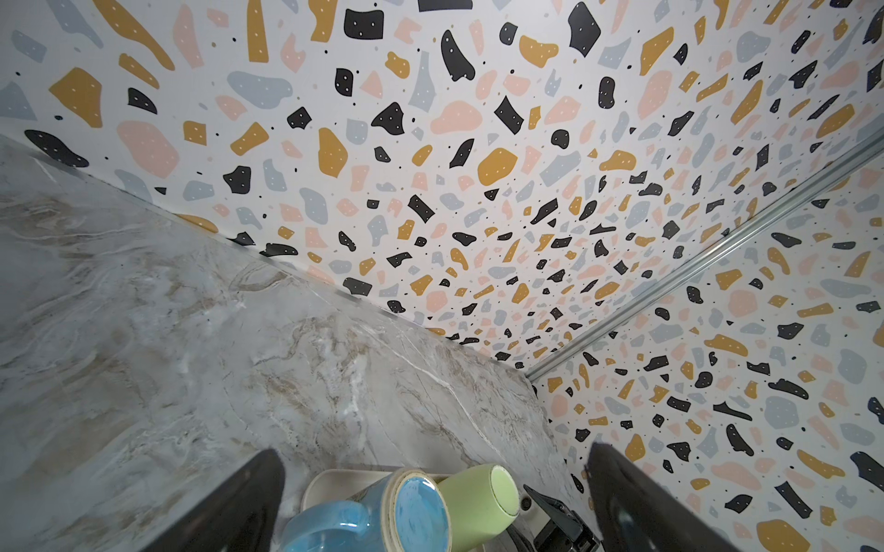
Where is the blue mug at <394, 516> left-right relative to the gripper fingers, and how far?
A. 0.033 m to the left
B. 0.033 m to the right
A

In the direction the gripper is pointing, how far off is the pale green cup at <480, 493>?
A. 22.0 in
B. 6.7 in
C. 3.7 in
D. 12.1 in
B

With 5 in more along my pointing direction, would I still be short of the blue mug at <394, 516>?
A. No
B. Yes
A

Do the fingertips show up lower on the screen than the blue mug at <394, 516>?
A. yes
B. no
B

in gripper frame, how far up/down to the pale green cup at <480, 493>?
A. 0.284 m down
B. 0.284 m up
A

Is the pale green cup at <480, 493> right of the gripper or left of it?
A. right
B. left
A

